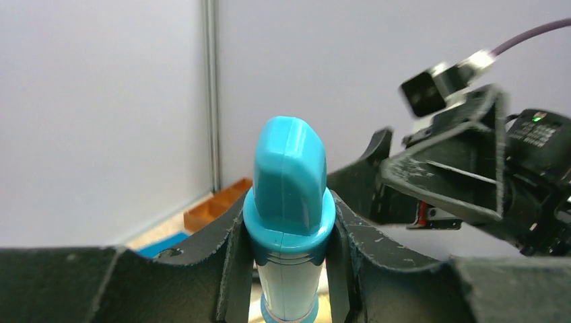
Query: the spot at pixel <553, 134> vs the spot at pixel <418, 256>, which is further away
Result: the spot at pixel <553, 134>
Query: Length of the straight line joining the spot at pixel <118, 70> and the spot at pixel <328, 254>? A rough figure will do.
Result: 0.69 m
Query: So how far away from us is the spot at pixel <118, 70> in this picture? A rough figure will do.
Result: 0.63 m
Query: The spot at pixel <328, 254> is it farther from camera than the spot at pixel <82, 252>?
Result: yep
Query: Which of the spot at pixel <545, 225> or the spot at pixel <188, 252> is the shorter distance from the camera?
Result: the spot at pixel <188, 252>
